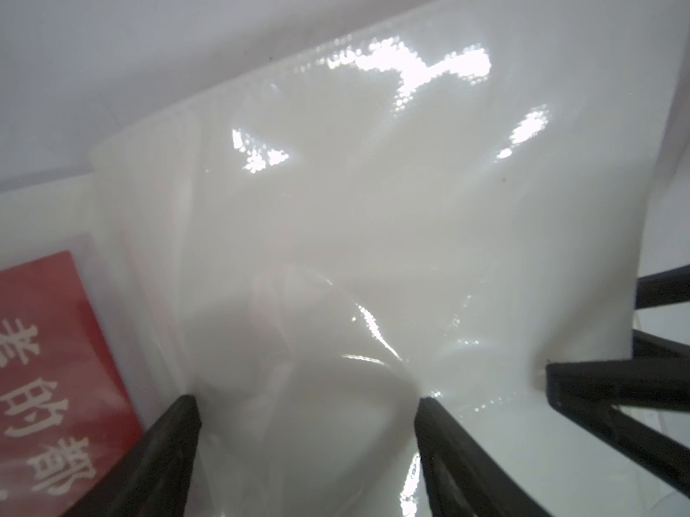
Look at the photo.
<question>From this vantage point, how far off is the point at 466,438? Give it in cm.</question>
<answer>It's roughly 8.0 cm from the lens.</answer>
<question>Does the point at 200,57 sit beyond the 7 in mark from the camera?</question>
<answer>No</answer>
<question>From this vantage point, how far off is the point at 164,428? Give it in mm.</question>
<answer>Depth: 75 mm.</answer>
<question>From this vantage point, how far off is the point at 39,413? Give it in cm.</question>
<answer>The camera is 7.8 cm from the point at 39,413.</answer>
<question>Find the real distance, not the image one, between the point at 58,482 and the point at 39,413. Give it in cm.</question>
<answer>It comes to 2.0 cm.</answer>
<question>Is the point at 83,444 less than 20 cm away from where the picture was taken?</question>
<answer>Yes</answer>
